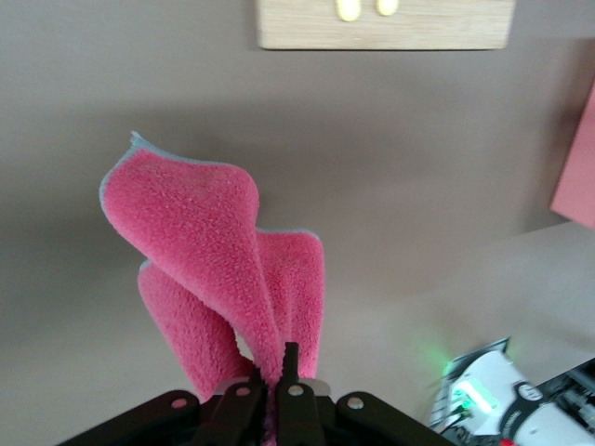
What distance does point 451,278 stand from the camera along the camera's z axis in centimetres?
65.1

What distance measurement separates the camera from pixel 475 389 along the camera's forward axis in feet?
2.52

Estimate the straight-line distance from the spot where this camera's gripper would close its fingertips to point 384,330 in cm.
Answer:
50.6

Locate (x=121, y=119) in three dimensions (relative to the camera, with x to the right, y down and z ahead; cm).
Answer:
(-16.8, -10.1, 33.6)

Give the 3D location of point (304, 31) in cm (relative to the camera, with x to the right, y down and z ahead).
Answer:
(0.4, -19.9, 36.3)

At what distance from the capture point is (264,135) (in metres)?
0.40

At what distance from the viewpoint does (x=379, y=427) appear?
97 millimetres

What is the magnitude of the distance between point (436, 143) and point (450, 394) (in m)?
0.63

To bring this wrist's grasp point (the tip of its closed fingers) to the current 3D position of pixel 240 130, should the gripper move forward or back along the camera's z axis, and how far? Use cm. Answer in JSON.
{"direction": "forward", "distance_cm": 22.0}

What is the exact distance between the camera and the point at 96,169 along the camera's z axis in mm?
344

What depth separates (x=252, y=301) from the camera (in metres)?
0.14

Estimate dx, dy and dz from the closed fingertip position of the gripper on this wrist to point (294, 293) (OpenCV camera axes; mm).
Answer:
(7, -31, 5)

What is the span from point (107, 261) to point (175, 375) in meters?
0.20

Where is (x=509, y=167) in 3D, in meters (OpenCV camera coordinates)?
(0.345, -0.098, 0.591)

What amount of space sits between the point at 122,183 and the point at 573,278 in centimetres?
102.8

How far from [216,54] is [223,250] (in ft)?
0.88

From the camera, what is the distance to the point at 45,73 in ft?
0.98

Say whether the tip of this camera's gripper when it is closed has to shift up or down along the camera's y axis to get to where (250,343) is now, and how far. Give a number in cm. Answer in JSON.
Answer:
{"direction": "up", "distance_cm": 1.8}

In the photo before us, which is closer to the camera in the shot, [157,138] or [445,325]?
[157,138]

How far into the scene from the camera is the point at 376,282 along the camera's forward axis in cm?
57.0

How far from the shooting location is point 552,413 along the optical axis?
68.4cm

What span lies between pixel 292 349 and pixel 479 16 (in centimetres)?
47.4

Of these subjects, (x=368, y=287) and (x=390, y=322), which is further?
(x=390, y=322)

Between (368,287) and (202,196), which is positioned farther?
(368,287)

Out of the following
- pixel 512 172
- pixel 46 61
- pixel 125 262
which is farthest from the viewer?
pixel 512 172

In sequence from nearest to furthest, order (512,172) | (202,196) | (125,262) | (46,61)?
(202,196)
(46,61)
(125,262)
(512,172)

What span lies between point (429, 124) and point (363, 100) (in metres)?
0.12
